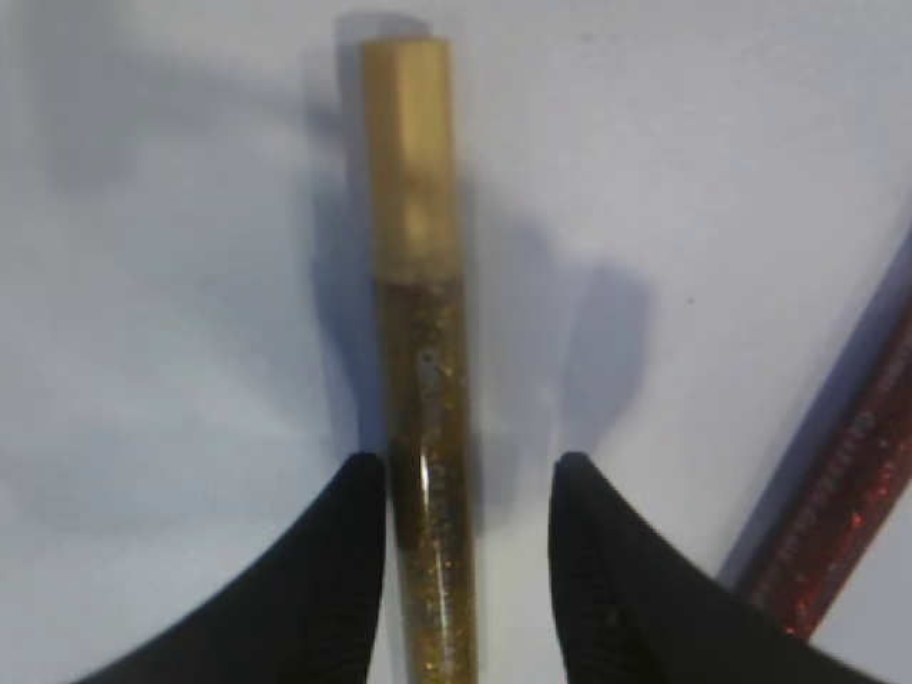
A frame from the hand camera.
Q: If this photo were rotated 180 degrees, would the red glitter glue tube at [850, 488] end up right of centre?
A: no
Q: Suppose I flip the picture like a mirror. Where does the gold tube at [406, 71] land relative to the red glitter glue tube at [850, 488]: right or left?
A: right
